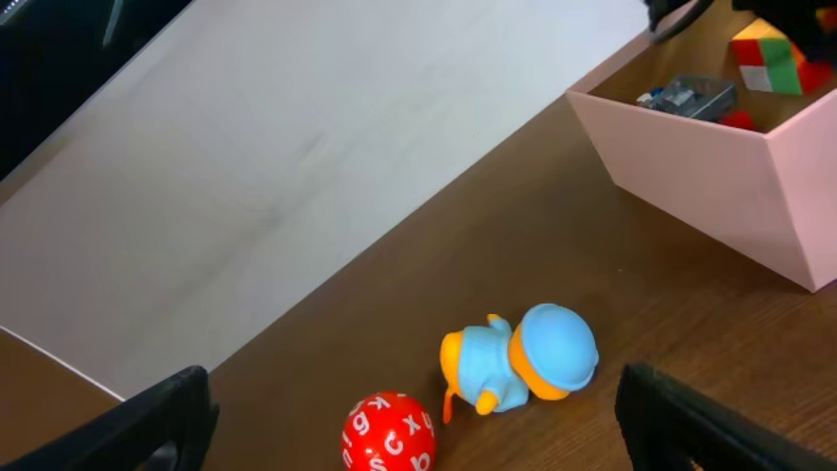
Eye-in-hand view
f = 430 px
Is the target, the blue-orange duck toy near 501,361, left or right of where the fingers are? Reply in plain English.

I'm going with right.

How far is the red ball near 387,431 displaced sideways from the gripper fingers in mm? A rough figure will do. Reply in plain English.

19 millimetres left, more or less.

Give the depth of the red ball near 387,431 relative to the camera. Report lengths in mm. A rough figure will do. Reply in plain English.

265 millimetres or so.

In the direction the gripper is pointing, how far off is the blue-orange duck toy near 501,361 in mm? A rough figure will do. Reply in plain English.

Something like 142 millimetres.

From the hand camera, give the red ball near 387,431's vertical offset from the gripper centerline. Report lengths in mm. A rough figure will do. Reply in plain English.

Target offset 154 millimetres down.

